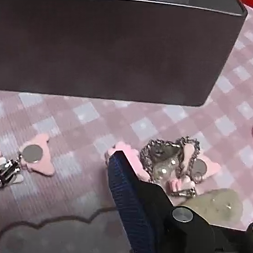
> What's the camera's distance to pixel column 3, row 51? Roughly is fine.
13 cm from the camera.
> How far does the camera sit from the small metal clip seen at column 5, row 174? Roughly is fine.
Looks like 13 cm.
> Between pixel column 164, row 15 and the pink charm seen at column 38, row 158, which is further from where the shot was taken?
The pink charm seen at column 38, row 158 is deeper.
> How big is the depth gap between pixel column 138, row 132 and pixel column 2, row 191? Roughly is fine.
Something like 3 cm.
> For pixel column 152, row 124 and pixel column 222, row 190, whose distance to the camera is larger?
Pixel column 152, row 124 is farther.
